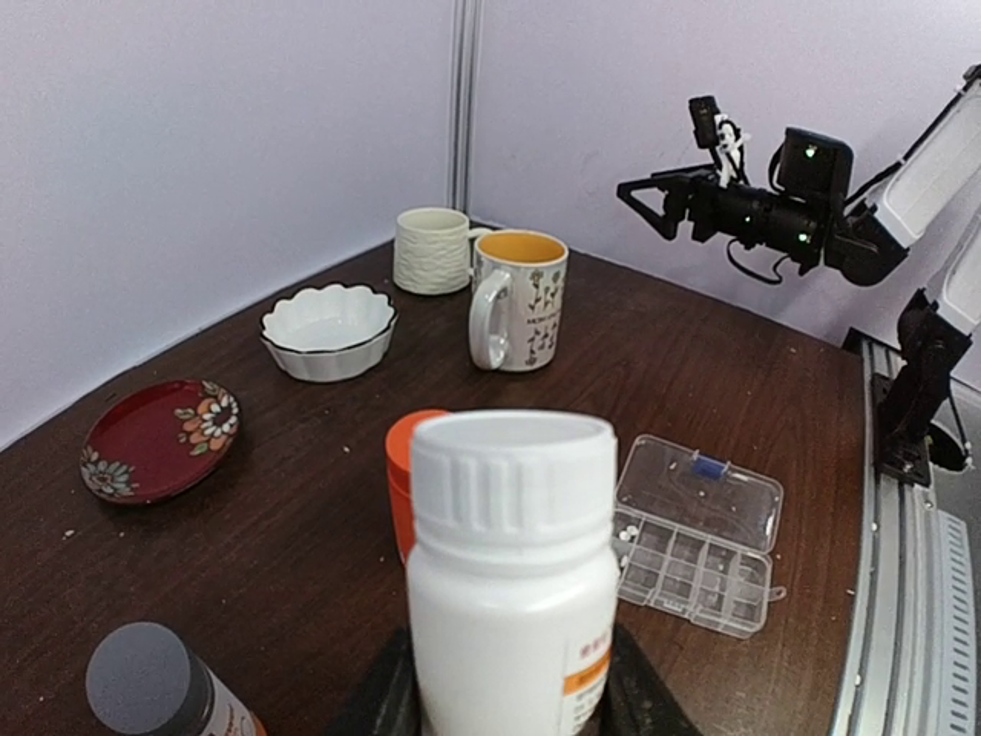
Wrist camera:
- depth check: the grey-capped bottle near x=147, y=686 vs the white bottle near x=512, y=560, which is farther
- Looks like the grey-capped bottle.
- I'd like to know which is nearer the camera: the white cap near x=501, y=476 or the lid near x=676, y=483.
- The white cap, it seems.
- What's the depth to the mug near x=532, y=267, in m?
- Depth: 0.435 metres.
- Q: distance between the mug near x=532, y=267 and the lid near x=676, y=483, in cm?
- 21.8 centimetres or so.
